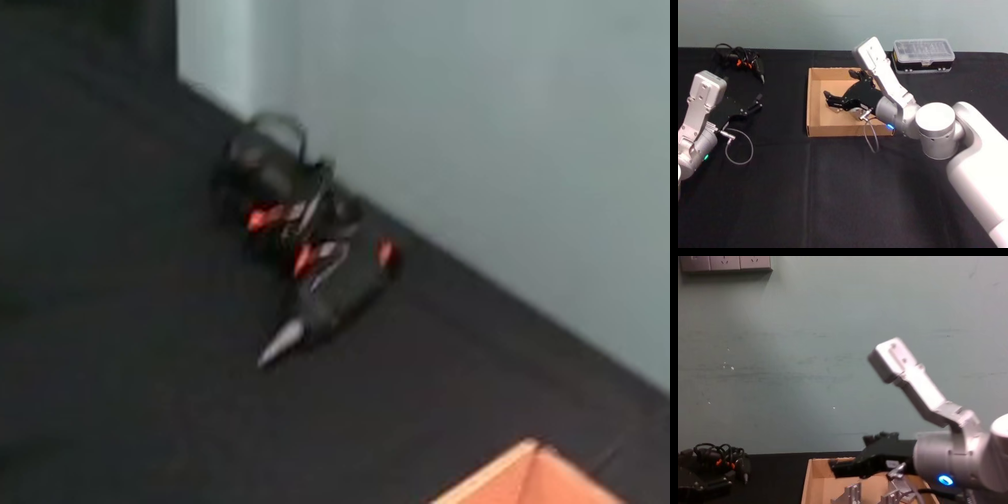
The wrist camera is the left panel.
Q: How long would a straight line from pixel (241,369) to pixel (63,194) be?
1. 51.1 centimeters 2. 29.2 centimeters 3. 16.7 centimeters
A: 3. 16.7 centimeters
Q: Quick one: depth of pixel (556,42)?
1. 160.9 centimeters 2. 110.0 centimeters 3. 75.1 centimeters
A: 3. 75.1 centimeters
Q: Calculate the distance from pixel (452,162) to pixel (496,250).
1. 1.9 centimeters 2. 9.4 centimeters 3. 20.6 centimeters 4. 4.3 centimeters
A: 2. 9.4 centimeters
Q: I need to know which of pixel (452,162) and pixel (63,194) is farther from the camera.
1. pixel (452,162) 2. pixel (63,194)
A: 1. pixel (452,162)
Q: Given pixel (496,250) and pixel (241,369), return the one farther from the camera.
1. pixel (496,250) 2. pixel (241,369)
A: 1. pixel (496,250)
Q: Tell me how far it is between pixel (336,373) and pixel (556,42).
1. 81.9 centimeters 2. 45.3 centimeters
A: 2. 45.3 centimeters
